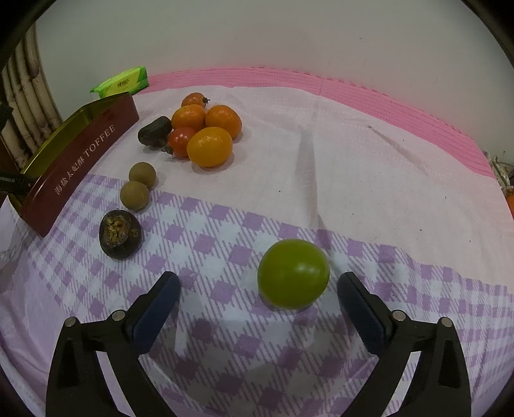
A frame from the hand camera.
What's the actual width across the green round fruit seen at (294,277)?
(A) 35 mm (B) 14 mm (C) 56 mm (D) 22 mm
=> A
